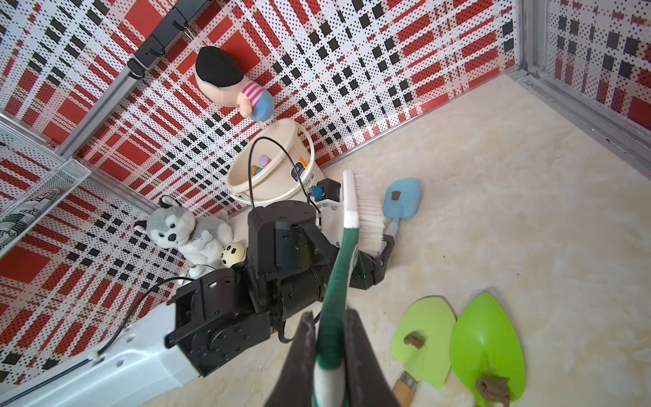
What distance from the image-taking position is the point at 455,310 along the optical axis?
30.7cm

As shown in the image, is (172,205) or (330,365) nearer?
(330,365)

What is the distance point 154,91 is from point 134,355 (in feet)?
2.038

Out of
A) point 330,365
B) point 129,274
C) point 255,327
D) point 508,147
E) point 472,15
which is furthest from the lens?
point 129,274

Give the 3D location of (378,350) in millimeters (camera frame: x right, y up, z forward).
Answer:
(74, -204, 331)

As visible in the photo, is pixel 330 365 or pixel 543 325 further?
pixel 543 325

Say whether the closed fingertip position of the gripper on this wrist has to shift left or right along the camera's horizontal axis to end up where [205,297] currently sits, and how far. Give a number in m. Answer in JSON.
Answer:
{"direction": "left", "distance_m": 0.124}

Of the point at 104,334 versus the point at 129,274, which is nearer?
the point at 104,334

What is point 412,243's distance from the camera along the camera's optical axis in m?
0.397

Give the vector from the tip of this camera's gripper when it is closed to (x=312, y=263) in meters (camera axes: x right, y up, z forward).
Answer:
(-0.018, -0.017, 0.166)

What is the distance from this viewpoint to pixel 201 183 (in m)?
0.815

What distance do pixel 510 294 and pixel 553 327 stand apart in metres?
0.046

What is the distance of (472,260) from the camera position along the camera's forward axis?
12.99 inches

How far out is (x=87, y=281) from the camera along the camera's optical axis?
0.657 m

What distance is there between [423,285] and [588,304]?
171 mm

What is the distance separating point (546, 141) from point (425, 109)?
30.3 cm

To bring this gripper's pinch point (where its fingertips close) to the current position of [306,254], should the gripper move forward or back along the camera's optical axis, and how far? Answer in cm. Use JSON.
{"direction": "forward", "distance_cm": 15.2}

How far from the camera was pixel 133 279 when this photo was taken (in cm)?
75.1

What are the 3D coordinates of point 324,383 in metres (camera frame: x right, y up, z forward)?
(-0.001, -0.053, 0.070)

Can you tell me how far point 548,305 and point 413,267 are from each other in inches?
6.26

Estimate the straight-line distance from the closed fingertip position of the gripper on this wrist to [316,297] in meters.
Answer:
0.188

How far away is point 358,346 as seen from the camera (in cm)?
7.4

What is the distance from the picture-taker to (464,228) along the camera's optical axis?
36.3cm

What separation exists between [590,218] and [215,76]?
2.092 ft

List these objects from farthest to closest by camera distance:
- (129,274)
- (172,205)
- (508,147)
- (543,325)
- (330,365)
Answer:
(129,274), (172,205), (508,147), (543,325), (330,365)

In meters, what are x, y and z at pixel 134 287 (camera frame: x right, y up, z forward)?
(-0.636, -0.269, 0.748)

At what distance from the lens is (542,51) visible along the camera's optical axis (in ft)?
1.587
